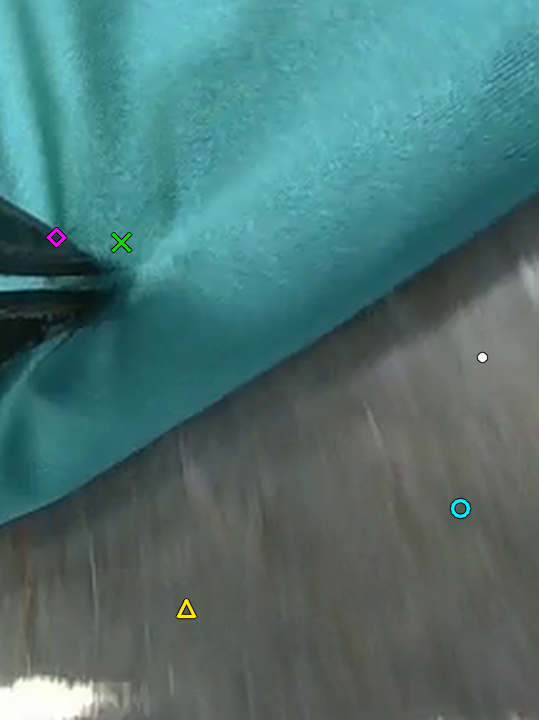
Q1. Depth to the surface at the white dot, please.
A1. 4.4 inches

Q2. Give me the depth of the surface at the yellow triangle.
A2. 5.1 inches

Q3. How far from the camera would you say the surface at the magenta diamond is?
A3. 5.2 inches

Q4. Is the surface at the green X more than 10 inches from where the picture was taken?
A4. no

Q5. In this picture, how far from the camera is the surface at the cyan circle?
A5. 4.4 inches

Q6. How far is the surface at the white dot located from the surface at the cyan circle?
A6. 0.7 inches

